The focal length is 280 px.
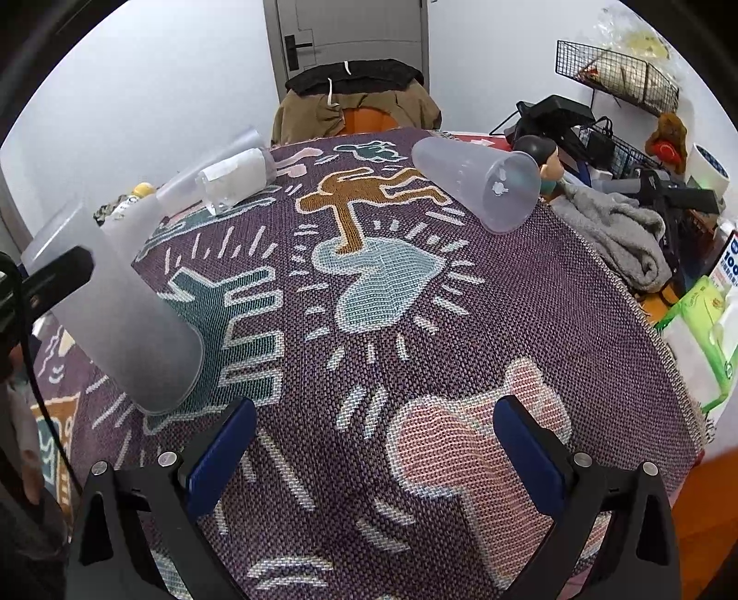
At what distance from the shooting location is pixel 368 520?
0.121 meters

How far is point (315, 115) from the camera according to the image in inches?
32.25

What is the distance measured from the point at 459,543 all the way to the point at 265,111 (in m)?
1.864

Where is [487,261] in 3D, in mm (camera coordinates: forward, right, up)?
(231, 99, 49)

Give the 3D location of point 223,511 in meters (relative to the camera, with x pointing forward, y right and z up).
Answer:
(0.123, -0.089, -0.115)

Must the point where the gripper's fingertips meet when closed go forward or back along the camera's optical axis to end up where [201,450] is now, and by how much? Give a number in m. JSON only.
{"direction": "back", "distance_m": 0.060}

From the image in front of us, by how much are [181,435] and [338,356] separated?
12.7cm

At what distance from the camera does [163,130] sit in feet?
3.592

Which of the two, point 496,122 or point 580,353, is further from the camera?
point 496,122

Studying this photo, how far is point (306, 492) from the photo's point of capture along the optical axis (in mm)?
132

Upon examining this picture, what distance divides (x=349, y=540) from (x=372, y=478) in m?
0.038

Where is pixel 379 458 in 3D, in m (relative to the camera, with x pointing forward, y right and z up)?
(0.142, 0.004, -0.077)

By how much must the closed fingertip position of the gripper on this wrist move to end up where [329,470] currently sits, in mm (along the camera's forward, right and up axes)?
(11, -25, -48)

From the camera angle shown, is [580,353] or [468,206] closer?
[580,353]

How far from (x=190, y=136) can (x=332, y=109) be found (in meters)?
1.110

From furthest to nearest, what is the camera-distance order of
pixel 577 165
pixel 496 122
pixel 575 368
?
pixel 496 122, pixel 577 165, pixel 575 368

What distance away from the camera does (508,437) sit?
0.093 meters

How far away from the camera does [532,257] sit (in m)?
0.233

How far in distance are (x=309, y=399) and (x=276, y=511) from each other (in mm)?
72

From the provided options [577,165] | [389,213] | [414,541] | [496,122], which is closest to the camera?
[414,541]

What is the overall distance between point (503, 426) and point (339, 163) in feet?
1.354

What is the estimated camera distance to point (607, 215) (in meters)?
0.223

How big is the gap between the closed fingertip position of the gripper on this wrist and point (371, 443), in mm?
38

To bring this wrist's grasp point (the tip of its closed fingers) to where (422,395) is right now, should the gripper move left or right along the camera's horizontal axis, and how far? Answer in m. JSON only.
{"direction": "right", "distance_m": 0.028}

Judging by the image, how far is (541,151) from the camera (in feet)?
0.823

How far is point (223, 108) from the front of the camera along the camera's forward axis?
1.148 meters
